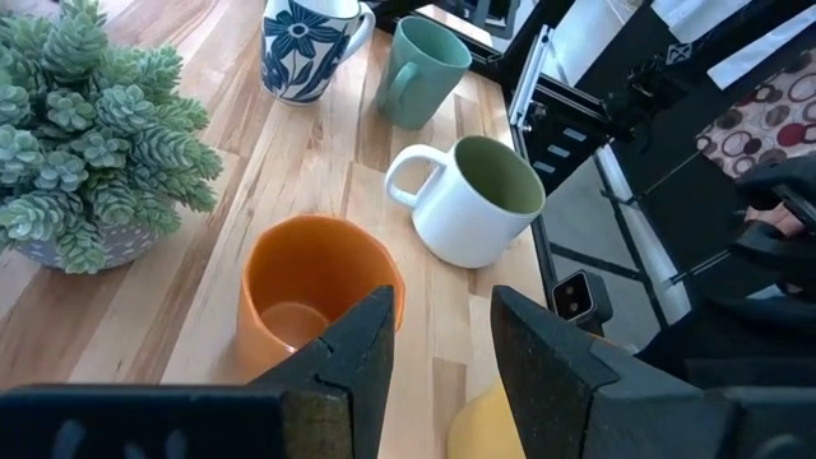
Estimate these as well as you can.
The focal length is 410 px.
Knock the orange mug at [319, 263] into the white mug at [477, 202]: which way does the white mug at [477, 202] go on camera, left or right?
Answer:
right
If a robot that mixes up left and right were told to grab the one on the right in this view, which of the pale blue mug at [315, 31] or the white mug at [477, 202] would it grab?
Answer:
the pale blue mug
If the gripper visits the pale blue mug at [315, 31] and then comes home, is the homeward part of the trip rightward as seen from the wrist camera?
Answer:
yes
